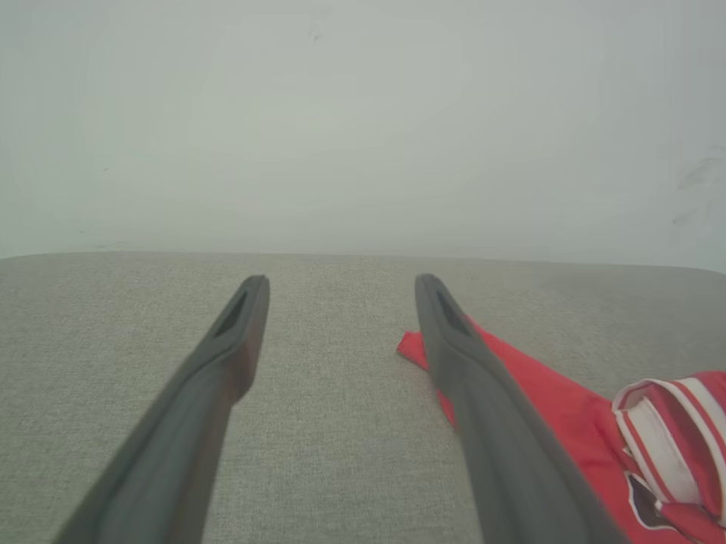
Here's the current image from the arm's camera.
camera to the garment at column 705, row 438 distance pls
[inches] Round it.
Answer:
About 7 inches.
Need depth of the spot at pixel column 23, row 299 from the camera. [inches] Round it.
Answer:
About 13 inches.
Find the depth of the spot at pixel column 100, row 306. [inches] Round it.
Answer:
About 13 inches.
Could you estimate how far the spot at pixel column 204, row 323 is from the camera in inches? Round it.
Answer:
About 13 inches.
Work out how far the spot at pixel column 212, row 265 is from the camera's viewpoint. [inches] Round it.
Answer:
About 17 inches.
Of the two, the spot at pixel column 724, row 388 and the spot at pixel column 618, row 426, which one is farther back?
Answer:
The spot at pixel column 618, row 426.
What's the depth of the spot at pixel column 294, row 490 in this frame in inches? Round it.
Answer:
About 8 inches.
